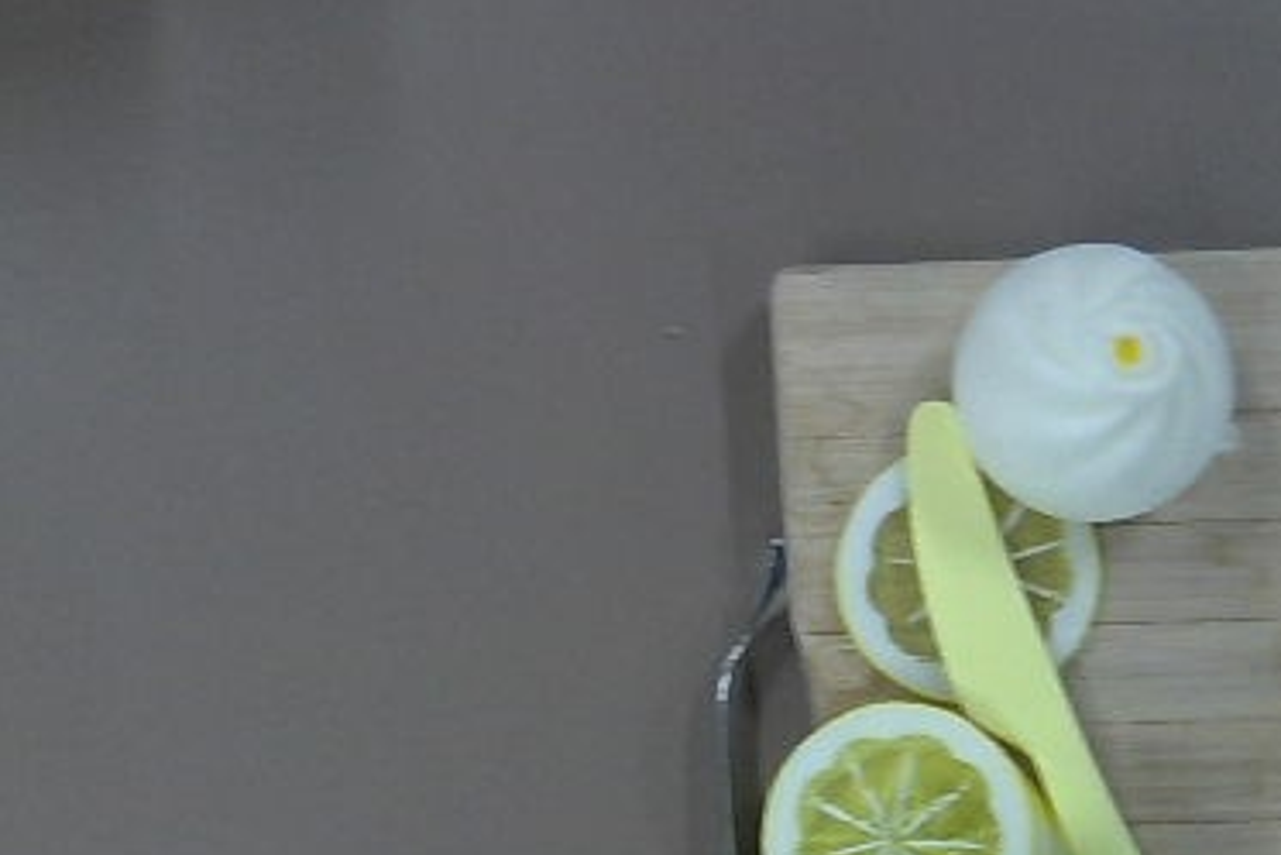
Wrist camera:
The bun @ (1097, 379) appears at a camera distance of 31.5 centimetres.
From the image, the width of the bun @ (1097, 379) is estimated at 5.6 centimetres.
